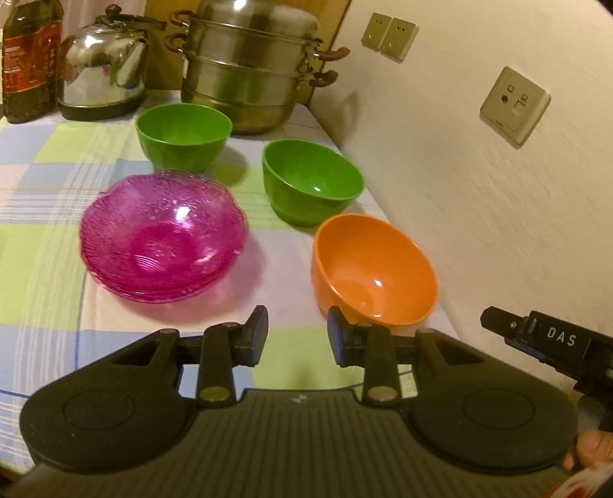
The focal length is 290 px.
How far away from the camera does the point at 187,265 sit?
299mm

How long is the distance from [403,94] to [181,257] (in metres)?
0.472

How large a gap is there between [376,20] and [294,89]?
278 millimetres

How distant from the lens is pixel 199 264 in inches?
11.85

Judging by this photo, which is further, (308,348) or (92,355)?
(308,348)

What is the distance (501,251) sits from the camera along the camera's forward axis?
30.9 centimetres

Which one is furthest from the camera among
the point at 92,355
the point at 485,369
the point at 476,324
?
the point at 476,324

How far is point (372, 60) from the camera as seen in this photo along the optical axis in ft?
1.746

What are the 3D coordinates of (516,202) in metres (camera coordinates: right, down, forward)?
(0.280, -0.052, 0.286)

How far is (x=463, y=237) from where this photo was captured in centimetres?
36.9

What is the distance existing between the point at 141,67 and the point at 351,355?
676 mm

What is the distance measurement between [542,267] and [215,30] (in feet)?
2.038

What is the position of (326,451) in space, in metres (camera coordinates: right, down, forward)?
(0.005, 0.039, 0.043)

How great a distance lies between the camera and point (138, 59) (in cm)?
39.5

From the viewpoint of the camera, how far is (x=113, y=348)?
8.62 inches

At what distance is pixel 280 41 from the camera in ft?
1.357

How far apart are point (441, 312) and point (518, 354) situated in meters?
0.143

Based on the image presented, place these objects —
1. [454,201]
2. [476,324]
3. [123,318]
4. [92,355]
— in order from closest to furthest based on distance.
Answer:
[92,355] < [123,318] < [476,324] < [454,201]

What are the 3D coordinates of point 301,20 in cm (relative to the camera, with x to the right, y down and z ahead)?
(0.5, -40.8, 40.8)

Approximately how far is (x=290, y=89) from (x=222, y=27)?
0.615 feet

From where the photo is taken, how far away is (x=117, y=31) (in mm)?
362

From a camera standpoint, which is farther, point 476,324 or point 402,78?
point 402,78

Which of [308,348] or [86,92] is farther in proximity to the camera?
[86,92]
